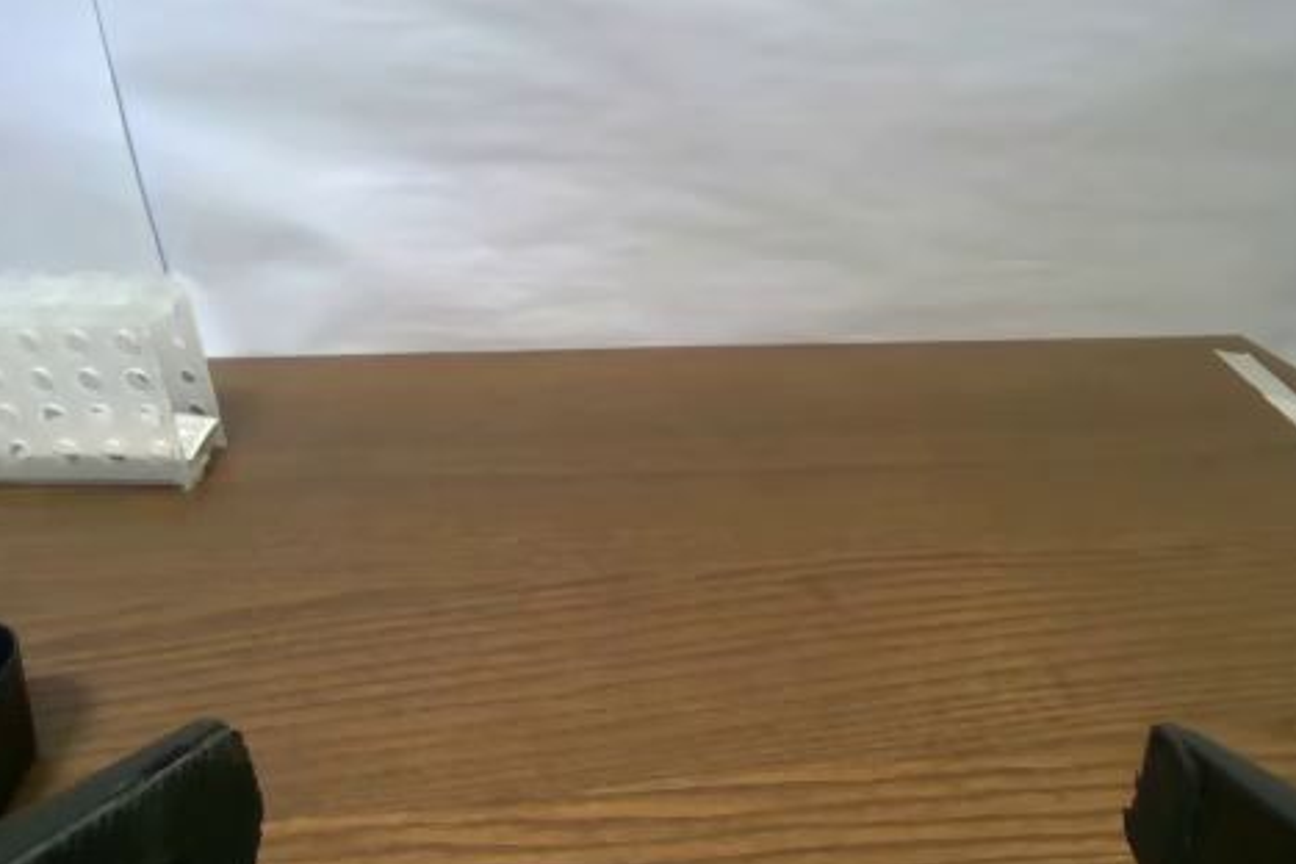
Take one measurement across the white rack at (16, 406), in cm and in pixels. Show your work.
Actual size ≈ 9.8 cm
Endpoints: (16, 278), (16, 480)
Size in the image = 480 − 278 = 202 px
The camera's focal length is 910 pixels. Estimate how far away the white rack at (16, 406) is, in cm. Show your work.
Distance from the camera = focal length × actual size ÷ size in the image = 910 × 9.8 ÷ 202 = 44.1 cm
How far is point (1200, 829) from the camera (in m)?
0.08
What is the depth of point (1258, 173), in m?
0.64
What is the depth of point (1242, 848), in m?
0.07
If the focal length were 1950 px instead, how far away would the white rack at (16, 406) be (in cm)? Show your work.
Distance from the camera = focal length × actual size ÷ size in the image = 1950 × 9.8 ÷ 202 = 94.6 cm
